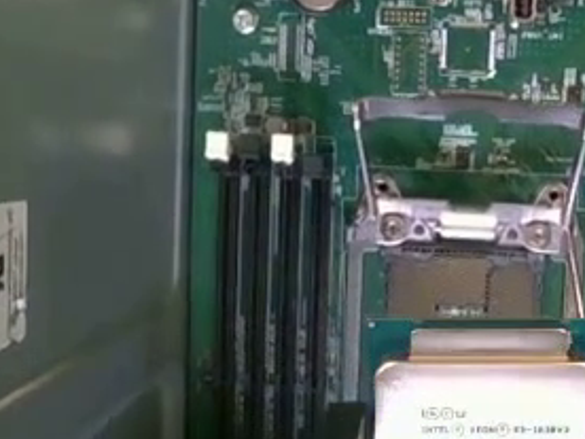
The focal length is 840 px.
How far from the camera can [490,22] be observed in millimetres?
256

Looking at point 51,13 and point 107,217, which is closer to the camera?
point 51,13

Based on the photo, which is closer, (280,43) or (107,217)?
(107,217)

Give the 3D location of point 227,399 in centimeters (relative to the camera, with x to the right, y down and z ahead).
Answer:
(-2.1, 6.0, 28.6)

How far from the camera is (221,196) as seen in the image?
0.902ft

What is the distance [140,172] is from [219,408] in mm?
88

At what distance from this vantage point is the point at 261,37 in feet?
0.892

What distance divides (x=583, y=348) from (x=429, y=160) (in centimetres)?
13.1

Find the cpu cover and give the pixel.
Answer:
(473, 113)

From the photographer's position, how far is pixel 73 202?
0.208 meters

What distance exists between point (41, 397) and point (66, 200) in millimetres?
45

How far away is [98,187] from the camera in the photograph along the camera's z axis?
22.2 cm

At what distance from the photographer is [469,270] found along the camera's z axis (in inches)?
10.22

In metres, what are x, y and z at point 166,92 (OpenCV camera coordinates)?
(-0.038, -0.039, 0.265)

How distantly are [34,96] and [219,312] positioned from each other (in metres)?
0.114

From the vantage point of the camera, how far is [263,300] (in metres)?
0.279

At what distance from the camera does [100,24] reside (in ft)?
0.705
